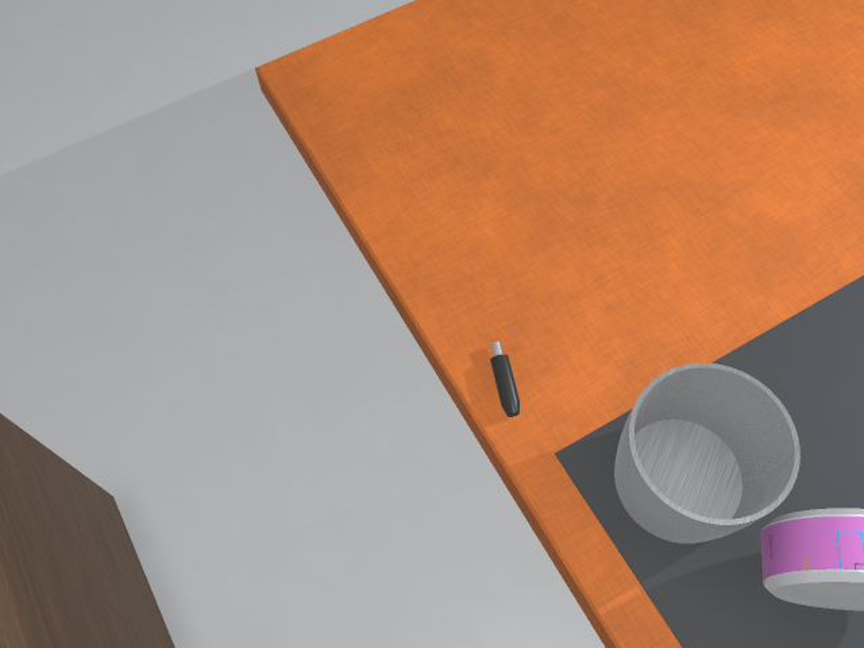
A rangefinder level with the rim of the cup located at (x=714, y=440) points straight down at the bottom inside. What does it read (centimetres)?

6.8

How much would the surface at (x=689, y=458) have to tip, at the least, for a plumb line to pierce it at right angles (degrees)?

0

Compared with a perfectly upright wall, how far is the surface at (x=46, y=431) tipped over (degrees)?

90

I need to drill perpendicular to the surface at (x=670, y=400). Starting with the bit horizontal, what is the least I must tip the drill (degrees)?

5

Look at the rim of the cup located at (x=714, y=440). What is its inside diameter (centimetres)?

8.1

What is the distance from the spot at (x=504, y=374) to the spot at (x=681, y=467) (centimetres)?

11.7

